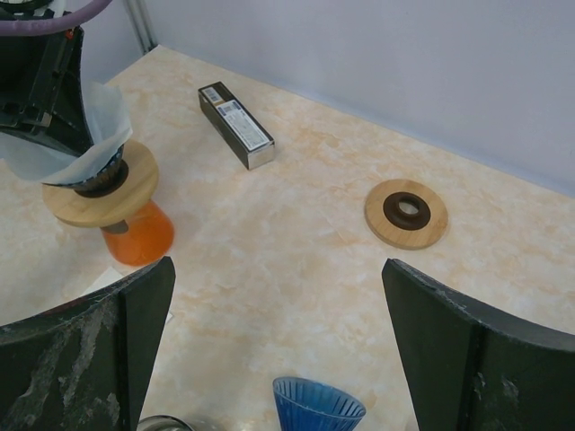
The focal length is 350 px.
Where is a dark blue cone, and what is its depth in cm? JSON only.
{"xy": [298, 408], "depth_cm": 31.6}
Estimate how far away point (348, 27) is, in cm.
54.9
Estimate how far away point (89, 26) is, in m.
0.675
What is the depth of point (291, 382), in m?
0.386
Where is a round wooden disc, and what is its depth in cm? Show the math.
Location: (411, 240)
Edge pixels: (366, 201), (446, 227)
Size in pixels = sqrt((446 - 366)**2 + (227 - 201)**2) = 84 px
Real size ~ 11.9 cm
Depth = focal length * real size / size in pixels = 350 * 11.9 / 84 = 49.6 cm
